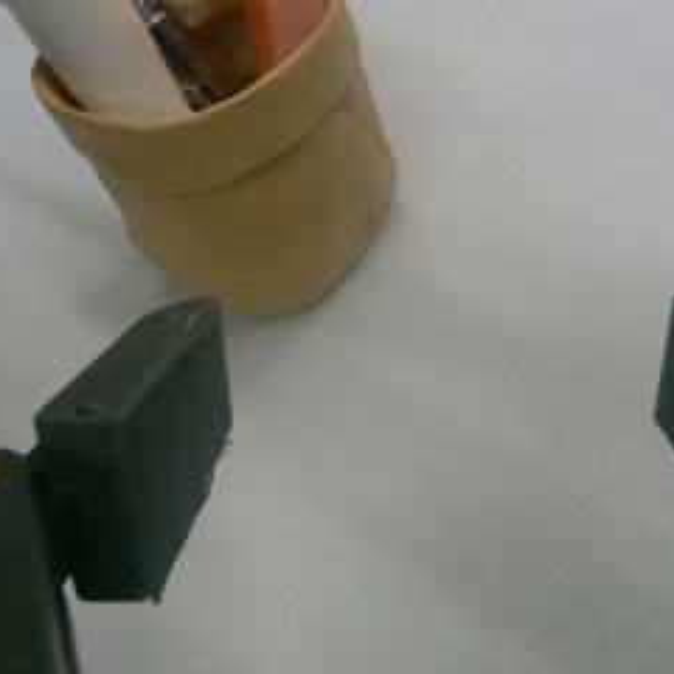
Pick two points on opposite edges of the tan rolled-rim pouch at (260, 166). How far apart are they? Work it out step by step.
True span ≈ 7.7 cm
Opposite edges: (114, 196), (386, 141)
Span in pixels = sqrt((386 - 114)^2 + (196 - 141)^2) = 278 px
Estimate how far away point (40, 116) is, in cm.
26.0
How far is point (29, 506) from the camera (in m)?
0.061
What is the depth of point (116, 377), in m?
0.075
